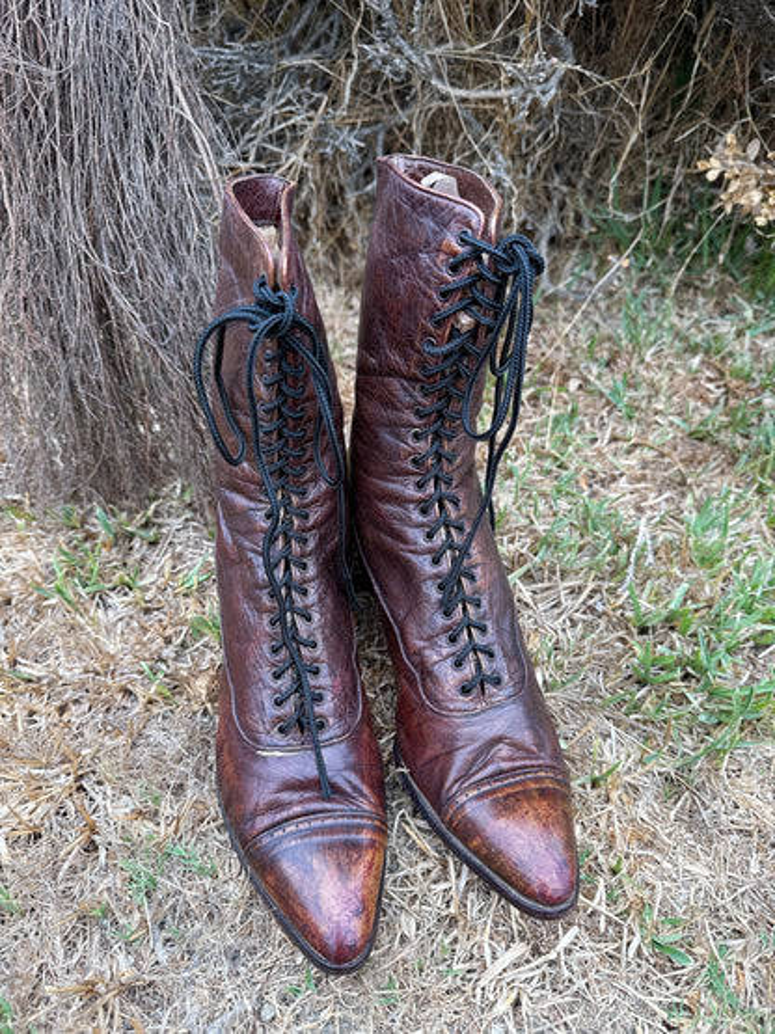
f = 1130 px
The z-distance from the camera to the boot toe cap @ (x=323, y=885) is 16.6 inches.
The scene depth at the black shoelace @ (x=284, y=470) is 18.3 inches.
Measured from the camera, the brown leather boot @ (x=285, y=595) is 18.5 inches away.
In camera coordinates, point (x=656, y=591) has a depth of 22.2 inches.
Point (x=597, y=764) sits 19.5 inches from the camera.
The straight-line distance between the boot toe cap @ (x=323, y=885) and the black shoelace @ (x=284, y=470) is 6.5 inches.
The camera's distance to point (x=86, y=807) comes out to 19.0 inches.
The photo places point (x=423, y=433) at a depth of 18.6 inches.
